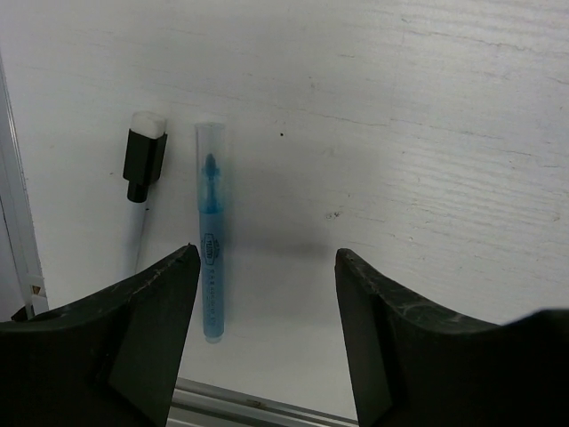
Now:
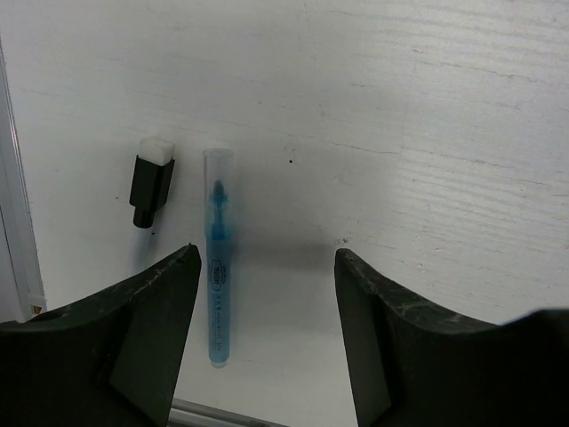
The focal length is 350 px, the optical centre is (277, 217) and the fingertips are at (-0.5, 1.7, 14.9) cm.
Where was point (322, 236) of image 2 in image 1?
[313, 210]
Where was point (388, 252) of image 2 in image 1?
[379, 225]
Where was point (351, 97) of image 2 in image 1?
[341, 68]
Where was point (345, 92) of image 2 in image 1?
[334, 64]
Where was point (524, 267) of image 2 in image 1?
[513, 240]
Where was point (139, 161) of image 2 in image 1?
[131, 134]
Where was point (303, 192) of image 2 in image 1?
[294, 165]
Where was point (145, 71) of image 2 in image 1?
[137, 44]
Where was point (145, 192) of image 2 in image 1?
[138, 166]
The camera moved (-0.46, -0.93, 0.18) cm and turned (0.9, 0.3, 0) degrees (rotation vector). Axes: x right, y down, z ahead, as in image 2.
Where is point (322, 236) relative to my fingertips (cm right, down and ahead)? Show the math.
In image 1: (313, 210)
Lens distortion: small
With the camera's turn undone = (313, 210) rotated by (-0.9, -0.3, 0) degrees = (311, 216)
Parallax in y = 216 - 236 = -20 px
Pixels from centre = 216 - 217 = -1 px
Depth = (focal length * move down - pixels from centre * move ahead) / parallax = (350 * (-0.93) - (-1) * 0.18) / (-20) = (-325.5 - (-0.18)) / (-20) = -325.32 / (-20) = 16.3 cm
Right of the camera = (x - centre x) * depth / focal length = (322 - 277) * 16.3 / 350 = 2.1 cm
Down from the camera = (y - centre y) * depth / focal length = (236 - 217) * 16.3 / 350 = 0.9 cm
From the fingertips = (right, down, depth) - fingertips = (2.1, 0.9, 16.3) - (-0.5, 1.7, 14.9) = (2.6, -0.8, 1.4) cm
Between the fingers? maybe
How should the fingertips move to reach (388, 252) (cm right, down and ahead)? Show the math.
In image 1: (379, 225)
Lens distortion: small
With the camera's turn undone = (379, 225) rotated by (-0.9, -0.3, 0) degrees = (377, 230)
Parallax in y = 230 - 252 = -22 px
Pixels from centre = 230 - 217 = 13 px
Depth = (focal length * move down - pixels from centre * move ahead) / parallax = (350 * (-0.93) - 13 * 0.18) / (-22) = (-325.5 - 2.34) / (-22) = -327.84 / (-22) = 14.9 cm
Right of the camera = (x - centre x) * depth / focal length = (388 - 277) * 14.9 / 350 = 4.7 cm
Down from the camera = (y - centre y) * depth / focal length = (252 - 217) * 14.9 / 350 = 1.5 cm
From the fingertips = (right, down, depth) - fingertips = (4.7, 1.5, 14.9) - (-0.5, 1.7, 14.9) = (5.2, -0.2, 0.0) cm
Between the fingers? no
